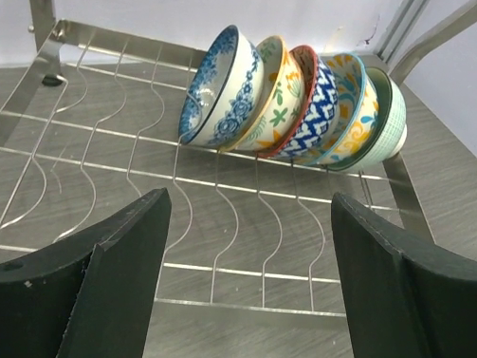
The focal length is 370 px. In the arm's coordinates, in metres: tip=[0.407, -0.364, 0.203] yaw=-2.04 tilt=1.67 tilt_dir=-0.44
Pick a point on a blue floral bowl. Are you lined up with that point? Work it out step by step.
Blue floral bowl: pixel (227, 87)
Where the gripper would land if lowered vertically: (180, 351)
Gap right in the image ≈ -0.004 m
Gap up in the image ≈ 0.155 m
Image right, in the arm's axes = (cos(yaw), sin(yaw)) = (cos(-2.04), sin(-2.04)) = (-0.452, -0.892)
Image up, in the arm's axes = (-sin(yaw), cos(yaw)) = (0.892, -0.452)
Move = gap right × image right + gap up × image up = -0.004 × (-0.452, -0.892) + 0.155 × (0.892, -0.452) = (0.140, -0.066) m
New position = tip + move = (0.407, -0.364) + (0.140, -0.066) = (0.547, -0.430) m
Length of the move = √(0.140² + (-0.066)²) = 0.155 m
Lined up (within 0.02 m)? 0.155 ≥ 0.02, so no
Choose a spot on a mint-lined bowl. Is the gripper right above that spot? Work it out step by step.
Mint-lined bowl: pixel (386, 141)
Where the gripper would land if lowered vertically: (180, 351)
Gap right in the image ≈ 0.148 m
Gap up in the image ≈ 0.156 m
Image right, in the arm's axes = (cos(yaw), sin(yaw)) = (cos(-2.04), sin(-2.04)) = (-0.452, -0.892)
Image up, in the arm's axes = (-sin(yaw), cos(yaw)) = (0.892, -0.452)
Move = gap right × image right + gap up × image up = 0.148 × (-0.452, -0.892) + 0.156 × (0.892, -0.452) = (0.072, -0.203) m
New position = tip + move = (0.407, -0.364) + (0.072, -0.203) = (0.479, -0.567) m
Length of the move = √(0.072² + (-0.203)²) = 0.215 m
Lined up (within 0.02 m)? 0.215 ≥ 0.02, so no
